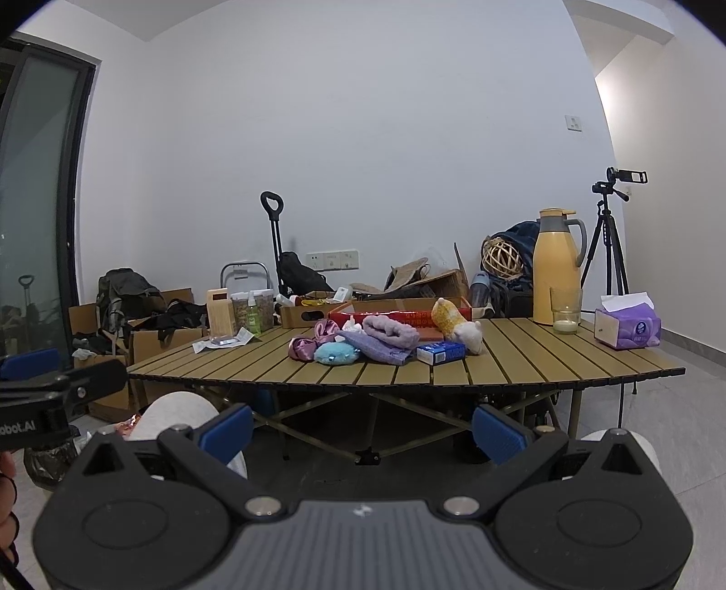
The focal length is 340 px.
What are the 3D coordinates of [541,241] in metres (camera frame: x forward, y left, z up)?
(0.792, -0.470, 0.230)

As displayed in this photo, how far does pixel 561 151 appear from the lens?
1276 millimetres

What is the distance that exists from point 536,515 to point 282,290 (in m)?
1.424

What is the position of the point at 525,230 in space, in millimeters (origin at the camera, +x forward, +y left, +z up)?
(1258, -671, 408)

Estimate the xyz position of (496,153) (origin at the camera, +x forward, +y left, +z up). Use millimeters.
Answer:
(1349, -621, 822)

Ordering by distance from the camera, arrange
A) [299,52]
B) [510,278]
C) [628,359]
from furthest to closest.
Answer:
[299,52]
[510,278]
[628,359]

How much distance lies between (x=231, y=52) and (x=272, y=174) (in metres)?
0.980

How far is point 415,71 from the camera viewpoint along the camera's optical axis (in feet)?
4.355

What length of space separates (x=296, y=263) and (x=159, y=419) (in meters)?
1.157

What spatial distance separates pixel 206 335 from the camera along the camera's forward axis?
1088mm

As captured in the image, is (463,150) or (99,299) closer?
(463,150)

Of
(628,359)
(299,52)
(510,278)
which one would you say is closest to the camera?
(628,359)

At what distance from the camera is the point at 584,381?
0.428 meters

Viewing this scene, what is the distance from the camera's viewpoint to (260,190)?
1.583 metres

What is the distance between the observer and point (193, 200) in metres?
1.649

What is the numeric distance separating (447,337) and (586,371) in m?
0.283

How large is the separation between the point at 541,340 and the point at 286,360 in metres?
0.547

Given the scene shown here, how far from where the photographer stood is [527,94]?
1245 millimetres

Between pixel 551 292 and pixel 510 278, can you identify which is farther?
pixel 510 278

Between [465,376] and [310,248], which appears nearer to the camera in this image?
[465,376]

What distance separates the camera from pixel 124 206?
5.629 feet

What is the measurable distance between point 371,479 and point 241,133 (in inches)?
69.85

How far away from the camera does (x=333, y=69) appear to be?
1.389 m
